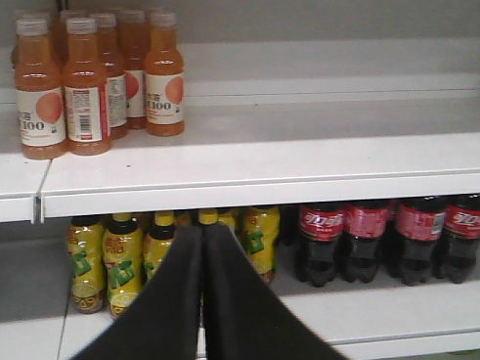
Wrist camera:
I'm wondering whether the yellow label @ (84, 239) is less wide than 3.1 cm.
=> no
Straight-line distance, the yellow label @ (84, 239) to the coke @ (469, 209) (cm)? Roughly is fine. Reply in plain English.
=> That's roughly 66 cm.
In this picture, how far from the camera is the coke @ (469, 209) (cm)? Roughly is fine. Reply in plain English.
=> Close to 86 cm.
